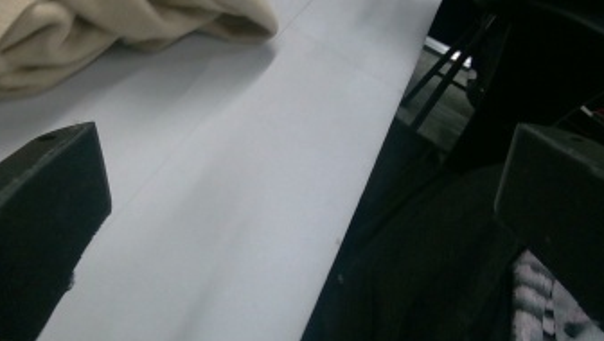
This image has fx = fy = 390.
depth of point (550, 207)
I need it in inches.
3.1 in
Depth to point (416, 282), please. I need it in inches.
9.6 in
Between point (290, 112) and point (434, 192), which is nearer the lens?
Point (290, 112)
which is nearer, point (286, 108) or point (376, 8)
Point (286, 108)
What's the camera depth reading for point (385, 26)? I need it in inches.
14.5 in
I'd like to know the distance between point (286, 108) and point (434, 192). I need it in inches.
6.8 in
